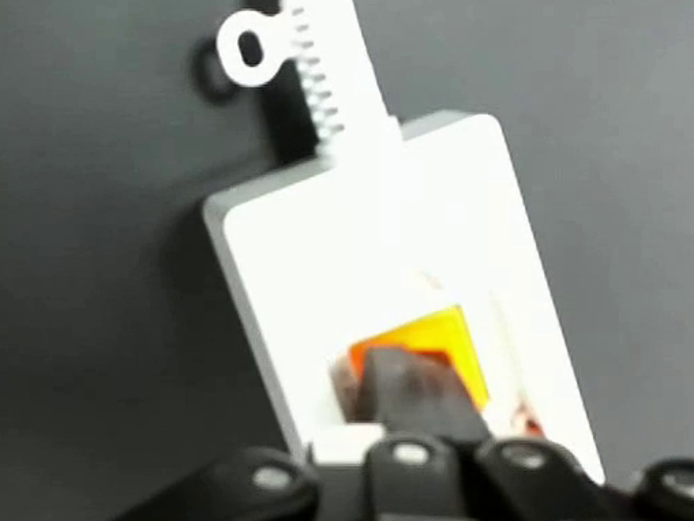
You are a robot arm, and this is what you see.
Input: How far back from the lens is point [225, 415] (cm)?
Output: The depth is 20.3 centimetres.
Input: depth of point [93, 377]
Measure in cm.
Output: Estimated at 19.5 centimetres.
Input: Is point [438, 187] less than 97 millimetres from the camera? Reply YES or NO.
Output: NO
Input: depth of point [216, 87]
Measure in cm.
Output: 19.5 centimetres or so.
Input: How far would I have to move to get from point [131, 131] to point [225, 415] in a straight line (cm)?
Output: Best guess: 6.0 centimetres.
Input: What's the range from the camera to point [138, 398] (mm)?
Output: The depth is 198 millimetres.
